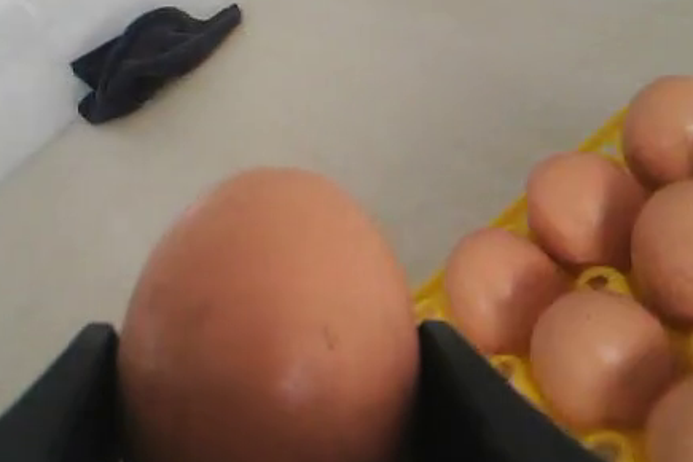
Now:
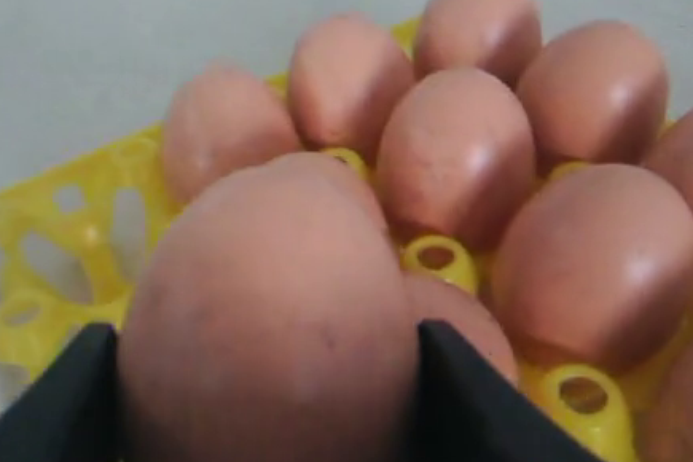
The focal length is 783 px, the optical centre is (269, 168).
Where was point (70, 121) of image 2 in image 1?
hidden
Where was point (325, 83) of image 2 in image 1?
[564, 217]
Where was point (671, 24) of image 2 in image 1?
out of view
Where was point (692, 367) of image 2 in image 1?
out of view
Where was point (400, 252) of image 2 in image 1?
[682, 345]
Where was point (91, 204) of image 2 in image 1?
hidden
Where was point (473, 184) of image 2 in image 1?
out of view
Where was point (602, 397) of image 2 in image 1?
out of view
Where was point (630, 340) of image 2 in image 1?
out of view
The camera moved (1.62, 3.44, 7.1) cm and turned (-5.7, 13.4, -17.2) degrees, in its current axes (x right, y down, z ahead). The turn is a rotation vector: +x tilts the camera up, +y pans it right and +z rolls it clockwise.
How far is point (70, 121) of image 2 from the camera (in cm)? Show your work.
Match in image 1: hidden, so can't triangulate
Estimated depth ≈ 36.5 cm
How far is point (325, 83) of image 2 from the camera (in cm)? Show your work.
Match in image 1: (564, 217)
Lens distortion: small
With the camera's turn undone = (564, 217) rotated by (5.7, -13.4, 17.2) degrees = (356, 193)
Parallax in y = 193 − 83 = 110 px
Pixels from centre = 193 − 168 = 25 px
Depth = (focal length × move down − pixels from centre × move ahead) / parallax = (783 × 3.44 − 25 × 7.1) / 110 = (2693.52 − 177.5) / 110 = 2516.02 / 110 = 22.9 cm
